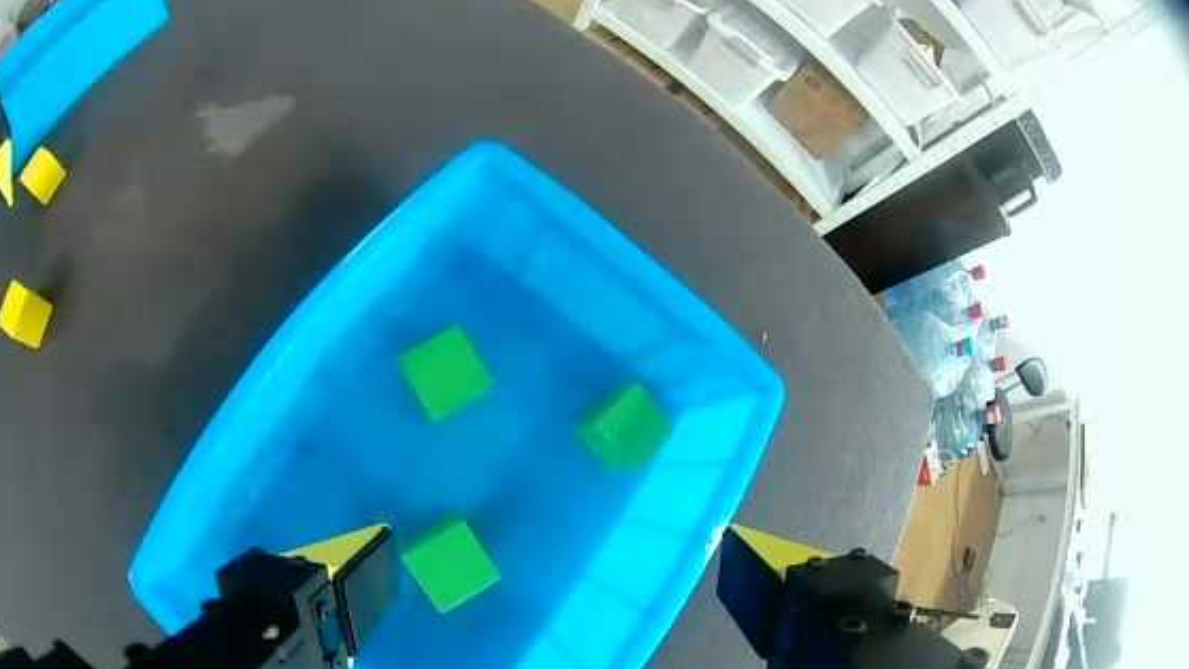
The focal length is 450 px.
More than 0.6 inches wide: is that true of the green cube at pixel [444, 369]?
yes
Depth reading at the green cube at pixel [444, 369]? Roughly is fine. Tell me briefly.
Roughly 7 inches from the viewpoint.
